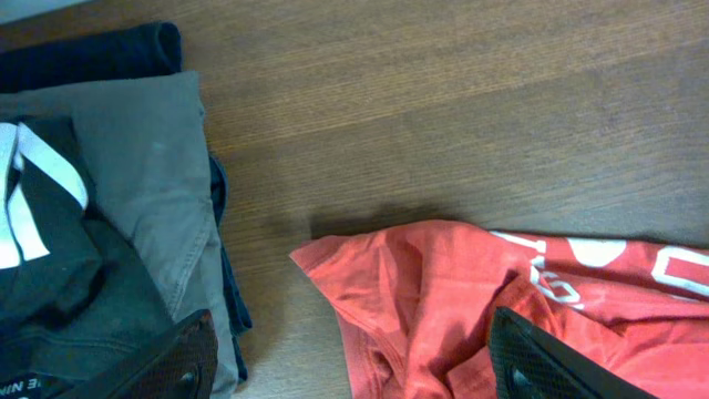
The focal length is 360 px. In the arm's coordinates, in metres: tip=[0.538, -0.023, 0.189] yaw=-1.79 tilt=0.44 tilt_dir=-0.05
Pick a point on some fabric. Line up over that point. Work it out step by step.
Fabric: at (417, 280)
Spot straight below the gripper: (372, 241)
Error right in the image: about 0.031 m
Error up in the image: about -0.026 m
Image right, in the arm's axes = (cos(yaw), sin(yaw)) = (cos(-1.79), sin(-1.79)) = (-0.217, -0.976)
Image up, in the arm's axes = (-sin(yaw), cos(yaw)) = (0.976, -0.217)
Move = error right * image right + error up * image up = 0.031 * (-0.217, -0.976) + (-0.026) * (0.976, -0.217) = (-0.032, -0.025) m
New position = tip + move = (0.538, -0.023) + (-0.032, -0.025) = (0.506, -0.048) m
Length of the move = sqrt((-0.032)^2 + (-0.025)^2) = 0.041 m
Lined up before the move (within 0.02 m)? 0.041 >= 0.02, so no
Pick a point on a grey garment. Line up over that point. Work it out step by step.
Grey garment: at (139, 115)
Spot straight below the gripper: (372, 241)
Error right in the image: about -0.146 m
Error up in the image: about 0.082 m
Image right, in the arm's axes = (cos(yaw), sin(yaw)) = (cos(-1.79), sin(-1.79)) = (-0.217, -0.976)
Image up, in the arm's axes = (-sin(yaw), cos(yaw)) = (0.976, -0.217)
Move = error right * image right + error up * image up = -0.146 * (-0.217, -0.976) + 0.082 * (0.976, -0.217) = (0.112, 0.125) m
New position = tip + move = (0.538, -0.023) + (0.112, 0.125) = (0.650, 0.102) m
Length of the move = sqrt(0.112^2 + 0.125^2) = 0.168 m
Lined up before the move (within 0.02 m)? 0.168 >= 0.02, so no
